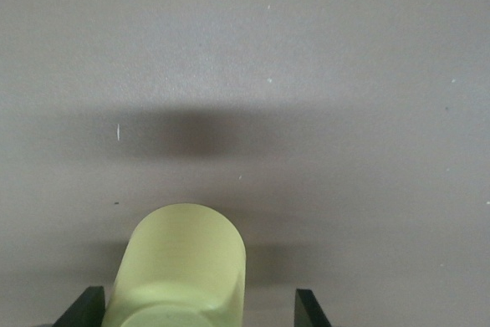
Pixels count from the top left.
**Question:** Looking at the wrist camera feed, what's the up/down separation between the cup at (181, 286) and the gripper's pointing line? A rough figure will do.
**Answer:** Offset is 2 centimetres up.

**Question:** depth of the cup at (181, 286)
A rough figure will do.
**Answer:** Around 13 centimetres.

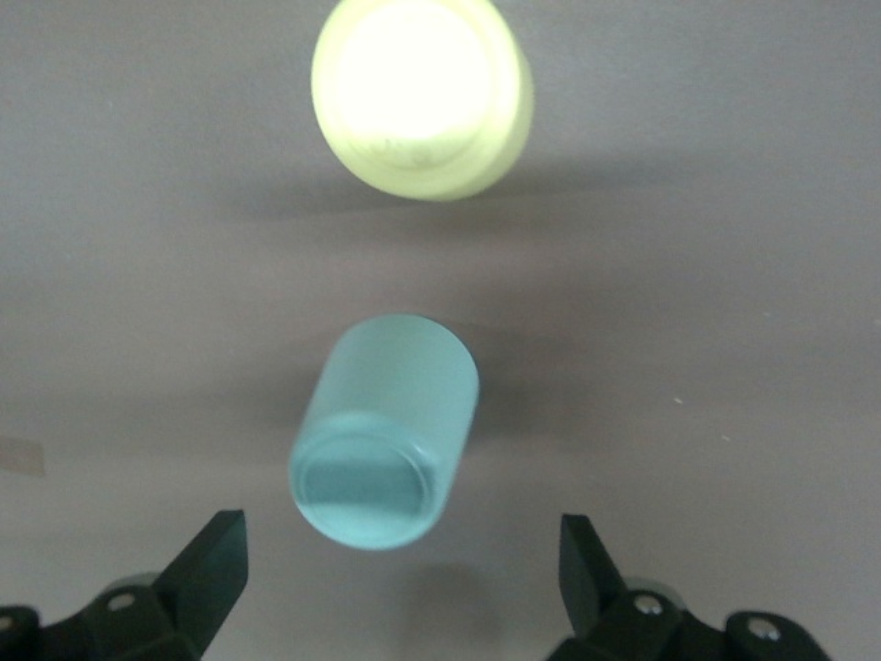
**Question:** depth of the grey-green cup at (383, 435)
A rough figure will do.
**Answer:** Around 17 centimetres.

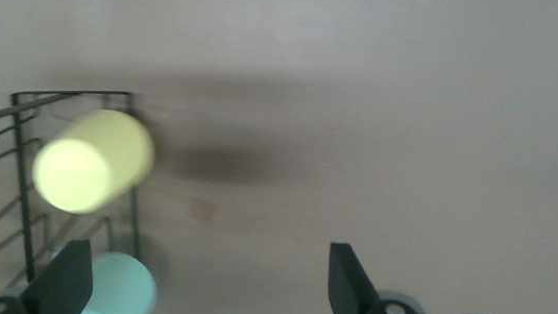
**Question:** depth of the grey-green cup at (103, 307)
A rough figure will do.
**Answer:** Around 33 centimetres.

